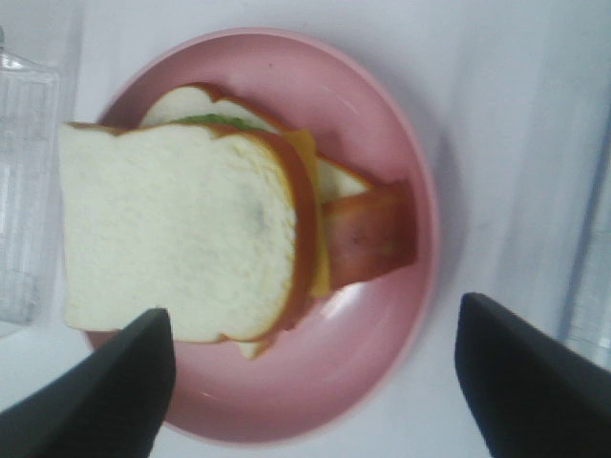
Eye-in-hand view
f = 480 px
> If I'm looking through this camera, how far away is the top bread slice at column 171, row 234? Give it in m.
around 0.217 m
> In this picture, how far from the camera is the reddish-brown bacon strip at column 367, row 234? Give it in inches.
around 8.7 in
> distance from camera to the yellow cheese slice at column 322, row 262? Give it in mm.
around 216 mm
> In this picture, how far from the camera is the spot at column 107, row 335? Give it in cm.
around 26.7 cm
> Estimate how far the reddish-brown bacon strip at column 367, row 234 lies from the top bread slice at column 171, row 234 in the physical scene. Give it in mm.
around 89 mm
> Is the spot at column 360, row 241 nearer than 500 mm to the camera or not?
yep
